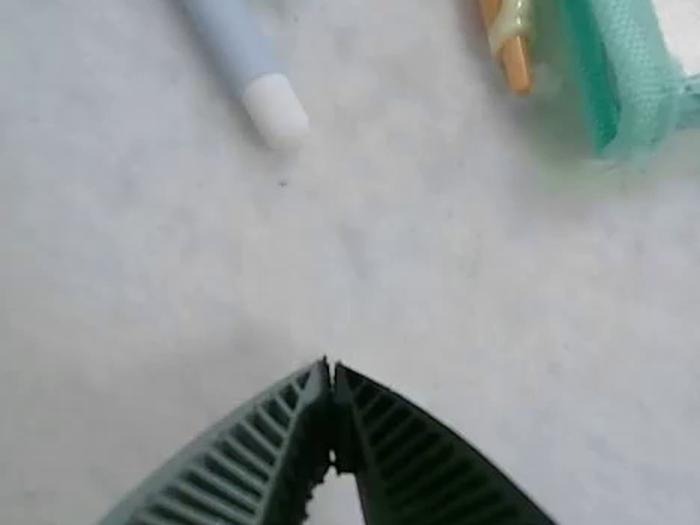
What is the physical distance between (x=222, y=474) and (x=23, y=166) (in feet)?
0.406

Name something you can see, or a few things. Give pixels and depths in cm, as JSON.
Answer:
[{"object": "pale pen", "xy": [216, 20], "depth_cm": 17.6}]

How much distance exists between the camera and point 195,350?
176 millimetres

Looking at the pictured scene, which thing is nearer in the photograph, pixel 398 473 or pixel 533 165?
pixel 398 473

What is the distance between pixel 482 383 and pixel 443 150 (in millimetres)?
63

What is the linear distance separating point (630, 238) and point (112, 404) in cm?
14.1

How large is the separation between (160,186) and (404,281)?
0.070 meters

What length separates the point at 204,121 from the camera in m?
0.185

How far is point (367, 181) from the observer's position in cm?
18.0

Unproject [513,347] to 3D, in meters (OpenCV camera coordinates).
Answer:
(0.042, 0.022, 0.174)

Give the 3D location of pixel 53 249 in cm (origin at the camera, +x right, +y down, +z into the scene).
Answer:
(-7.9, -0.4, 18.3)

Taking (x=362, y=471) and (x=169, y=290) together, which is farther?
(x=169, y=290)

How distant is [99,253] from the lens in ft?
0.597

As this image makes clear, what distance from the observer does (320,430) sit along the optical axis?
120 mm

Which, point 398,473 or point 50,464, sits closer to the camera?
point 398,473

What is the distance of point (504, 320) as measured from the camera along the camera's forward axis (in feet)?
0.573

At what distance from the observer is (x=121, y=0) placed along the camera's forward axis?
0.191 m

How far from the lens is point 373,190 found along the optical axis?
0.180 meters
